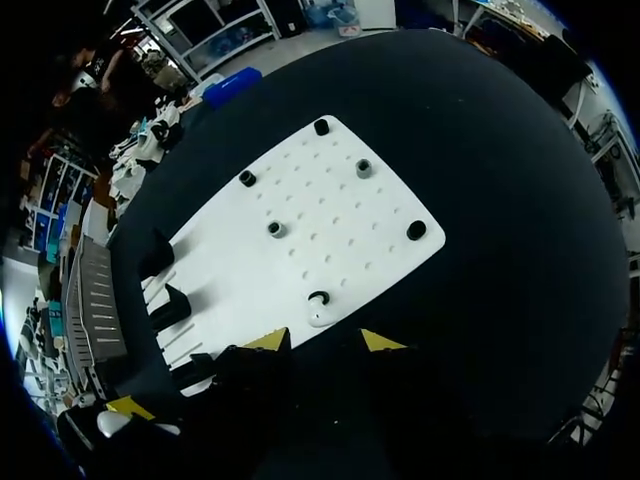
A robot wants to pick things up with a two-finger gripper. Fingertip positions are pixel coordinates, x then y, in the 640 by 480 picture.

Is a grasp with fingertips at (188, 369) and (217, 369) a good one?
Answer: No

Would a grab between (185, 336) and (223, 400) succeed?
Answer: Yes

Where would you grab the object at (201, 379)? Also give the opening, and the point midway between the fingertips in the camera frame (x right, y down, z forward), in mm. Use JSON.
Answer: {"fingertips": [[191, 348], [213, 389]], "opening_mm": 43, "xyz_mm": [-111, 108, 146]}

